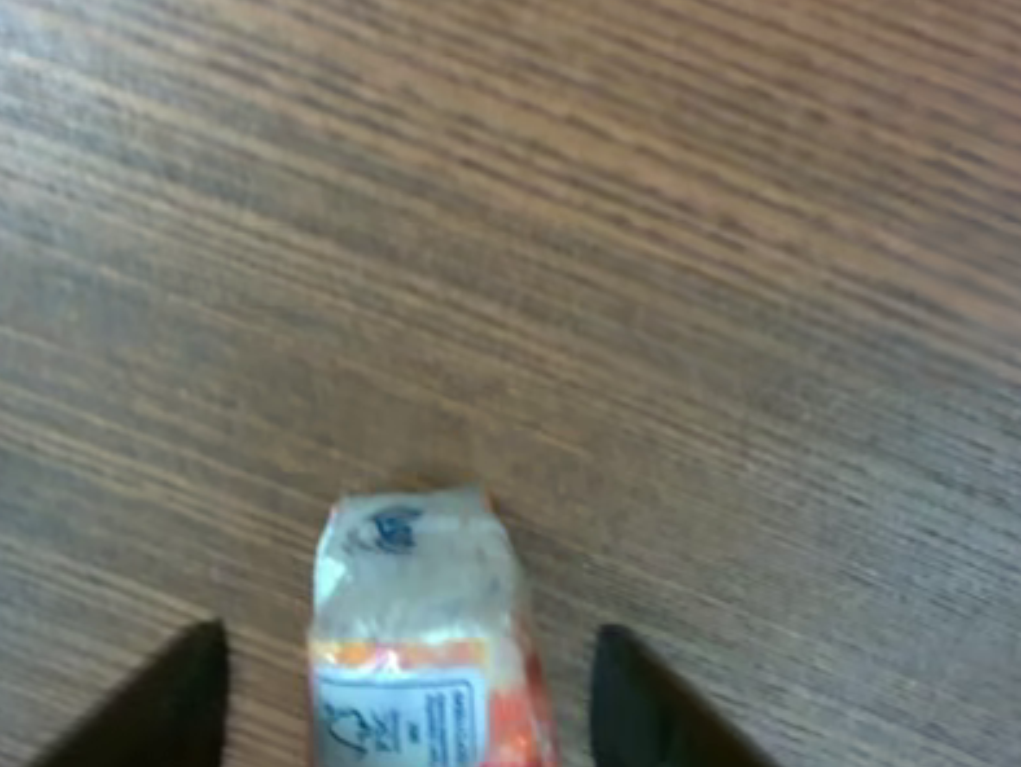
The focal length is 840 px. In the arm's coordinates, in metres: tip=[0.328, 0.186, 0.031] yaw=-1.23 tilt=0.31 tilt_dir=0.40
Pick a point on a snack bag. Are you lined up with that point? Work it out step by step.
Snack bag: pixel (431, 706)
Going straight down, the gripper lands at: (407, 664)
Offset right in the picture ~ 0.003 m
Offset up in the picture ~ 0.001 m
Picture right, in the arm's axes = (cos(yaw), sin(yaw)) = (cos(-1.23), sin(-1.23)) = (0.334, -0.942)
Picture up, in the arm's axes = (-sin(yaw), cos(yaw)) = (0.942, 0.334)
Move = offset right * picture right + offset up * picture up = 0.003 * (0.334, -0.942) + 0.001 * (0.942, 0.334) = (0.002, -0.002) m
Target = tip + move = (0.328, 0.186) + (0.002, -0.002) = (0.330, 0.184) m
Length of the move = sqrt(0.002**2 + (-0.002)**2) = 0.003 m
Lined up (within 0.02 m)? 0.003 < 0.02, so yes
